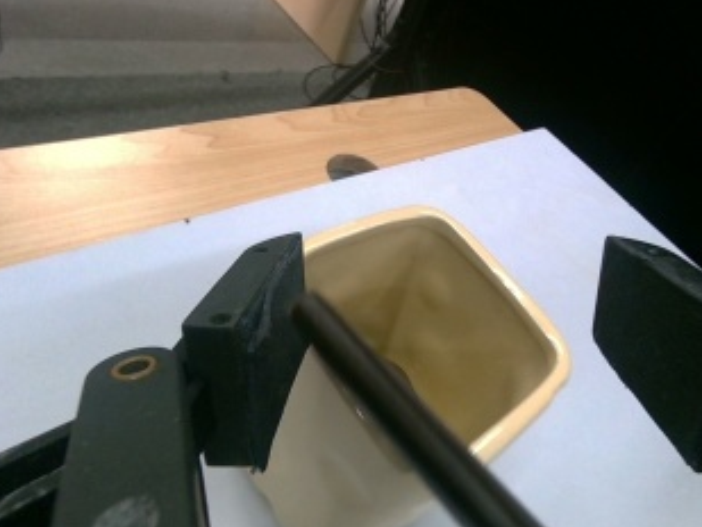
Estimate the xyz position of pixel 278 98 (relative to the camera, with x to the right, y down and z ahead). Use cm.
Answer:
(-23.4, -54.2, 165.2)

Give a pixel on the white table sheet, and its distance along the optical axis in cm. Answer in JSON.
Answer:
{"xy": [67, 357], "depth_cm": 22.8}

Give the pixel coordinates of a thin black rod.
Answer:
(410, 430)

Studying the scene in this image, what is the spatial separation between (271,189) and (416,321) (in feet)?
0.610

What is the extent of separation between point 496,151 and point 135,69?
4.577 feet

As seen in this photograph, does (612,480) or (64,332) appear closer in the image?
(64,332)

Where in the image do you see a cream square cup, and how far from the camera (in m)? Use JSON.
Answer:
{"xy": [437, 321], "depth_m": 0.209}

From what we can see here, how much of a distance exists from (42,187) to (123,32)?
1.567m

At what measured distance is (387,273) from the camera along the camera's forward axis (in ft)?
0.664

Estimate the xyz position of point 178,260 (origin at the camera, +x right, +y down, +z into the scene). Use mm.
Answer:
(-92, -2, 277)

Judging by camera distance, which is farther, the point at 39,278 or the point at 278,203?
the point at 278,203

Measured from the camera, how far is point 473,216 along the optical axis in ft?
1.258

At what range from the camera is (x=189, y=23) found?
1.766m

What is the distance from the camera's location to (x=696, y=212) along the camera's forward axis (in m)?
0.942

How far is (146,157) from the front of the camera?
34.6 centimetres

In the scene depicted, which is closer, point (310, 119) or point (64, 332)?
point (64, 332)

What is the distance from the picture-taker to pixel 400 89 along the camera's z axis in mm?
1458

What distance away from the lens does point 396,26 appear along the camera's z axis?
4.601ft

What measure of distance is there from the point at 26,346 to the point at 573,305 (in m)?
0.329

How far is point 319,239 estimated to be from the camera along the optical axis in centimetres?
15.9
